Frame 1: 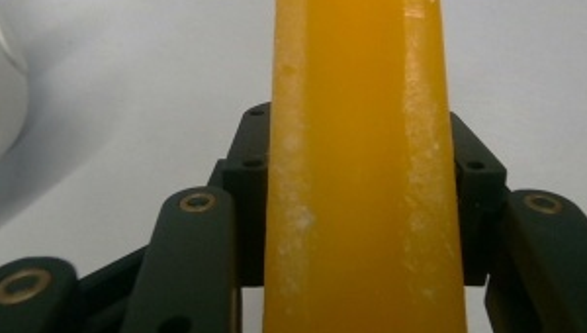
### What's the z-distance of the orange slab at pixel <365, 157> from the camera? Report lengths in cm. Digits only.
7.4

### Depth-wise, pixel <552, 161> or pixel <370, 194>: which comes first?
pixel <370, 194>

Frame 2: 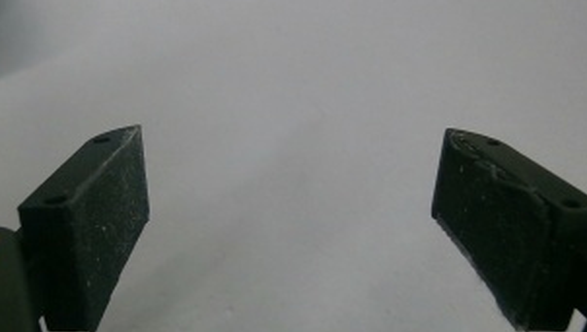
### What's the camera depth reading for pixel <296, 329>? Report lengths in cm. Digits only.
14.4

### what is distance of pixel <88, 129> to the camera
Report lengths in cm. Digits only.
16.0

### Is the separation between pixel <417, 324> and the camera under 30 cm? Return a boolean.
True

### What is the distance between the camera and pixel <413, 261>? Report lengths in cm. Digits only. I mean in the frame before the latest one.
6.9

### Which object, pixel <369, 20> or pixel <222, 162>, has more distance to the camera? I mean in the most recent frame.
pixel <369, 20>

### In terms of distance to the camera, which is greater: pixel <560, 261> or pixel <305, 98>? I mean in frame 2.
pixel <305, 98>

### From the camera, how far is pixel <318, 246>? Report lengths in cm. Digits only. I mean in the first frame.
7.1

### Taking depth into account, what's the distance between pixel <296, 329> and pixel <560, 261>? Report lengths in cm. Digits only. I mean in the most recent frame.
9.0

